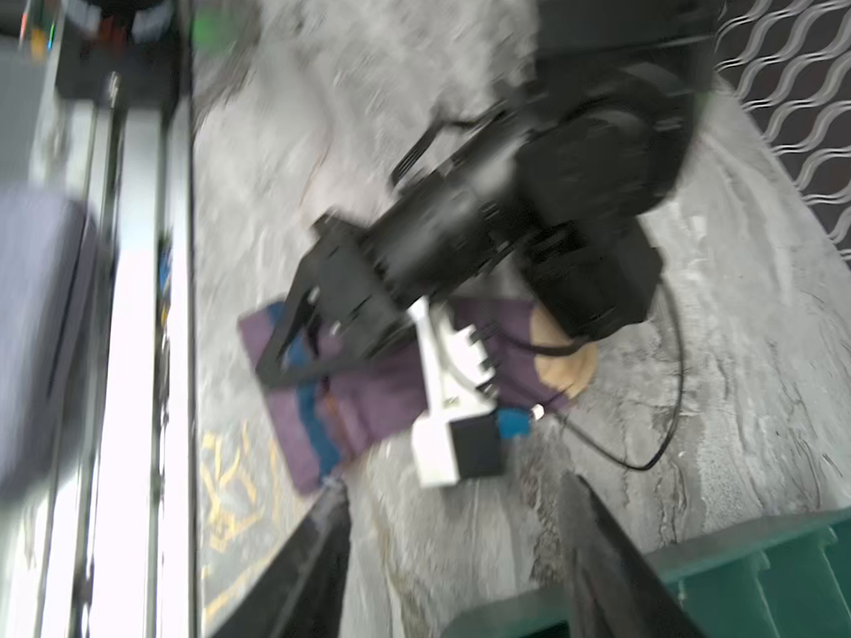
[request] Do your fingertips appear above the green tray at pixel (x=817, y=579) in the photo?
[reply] yes
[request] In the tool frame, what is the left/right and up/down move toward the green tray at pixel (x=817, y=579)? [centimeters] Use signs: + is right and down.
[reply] [+21.9, +18.6]
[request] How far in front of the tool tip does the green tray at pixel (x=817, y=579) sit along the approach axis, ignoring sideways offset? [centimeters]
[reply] 8.2
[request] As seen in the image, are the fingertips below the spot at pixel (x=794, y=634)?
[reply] no
